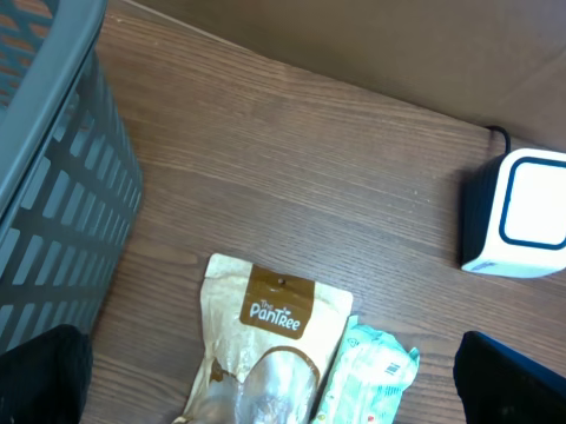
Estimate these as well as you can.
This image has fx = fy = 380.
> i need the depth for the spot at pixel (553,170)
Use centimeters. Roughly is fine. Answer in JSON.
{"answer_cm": 37}
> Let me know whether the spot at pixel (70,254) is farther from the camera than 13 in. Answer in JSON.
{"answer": false}
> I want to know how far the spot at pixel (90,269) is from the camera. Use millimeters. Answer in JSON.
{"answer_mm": 300}
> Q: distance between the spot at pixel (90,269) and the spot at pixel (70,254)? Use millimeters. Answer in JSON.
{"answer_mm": 50}
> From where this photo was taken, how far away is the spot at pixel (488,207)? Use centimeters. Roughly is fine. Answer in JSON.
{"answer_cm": 38}
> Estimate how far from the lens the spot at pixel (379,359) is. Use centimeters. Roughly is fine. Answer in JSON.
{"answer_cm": 38}
